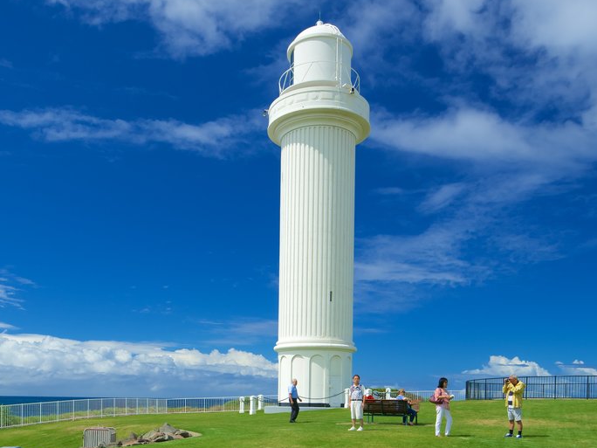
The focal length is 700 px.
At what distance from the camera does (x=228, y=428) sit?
72.1ft

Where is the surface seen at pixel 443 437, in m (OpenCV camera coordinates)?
(3.85, 5.68, 18.59)

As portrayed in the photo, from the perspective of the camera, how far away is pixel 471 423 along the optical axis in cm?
2262

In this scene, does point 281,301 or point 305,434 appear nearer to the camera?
point 305,434

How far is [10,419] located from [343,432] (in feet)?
56.6

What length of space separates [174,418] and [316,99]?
16279 millimetres

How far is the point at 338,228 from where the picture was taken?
3401cm

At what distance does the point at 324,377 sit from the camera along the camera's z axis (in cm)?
3230

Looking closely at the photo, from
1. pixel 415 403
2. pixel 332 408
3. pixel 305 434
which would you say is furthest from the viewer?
pixel 332 408

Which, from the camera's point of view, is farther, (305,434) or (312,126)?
(312,126)

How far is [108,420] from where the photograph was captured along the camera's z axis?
95.9ft

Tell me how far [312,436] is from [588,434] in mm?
7638

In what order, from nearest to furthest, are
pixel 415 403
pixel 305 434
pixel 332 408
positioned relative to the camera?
1. pixel 305 434
2. pixel 415 403
3. pixel 332 408

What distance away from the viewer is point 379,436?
18632 millimetres

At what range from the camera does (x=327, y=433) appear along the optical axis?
19.5 meters

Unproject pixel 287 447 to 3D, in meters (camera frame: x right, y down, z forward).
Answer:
(-0.27, 5.37, 16.66)

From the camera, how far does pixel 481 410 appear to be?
26.9 meters

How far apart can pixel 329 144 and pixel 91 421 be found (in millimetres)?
16866

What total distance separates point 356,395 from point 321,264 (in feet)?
43.5

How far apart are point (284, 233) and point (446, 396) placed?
1682 centimetres

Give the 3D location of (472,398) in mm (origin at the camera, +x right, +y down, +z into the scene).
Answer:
(9121, 9160, 36841)

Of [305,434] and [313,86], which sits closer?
[305,434]

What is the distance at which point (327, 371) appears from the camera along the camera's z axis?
3241cm
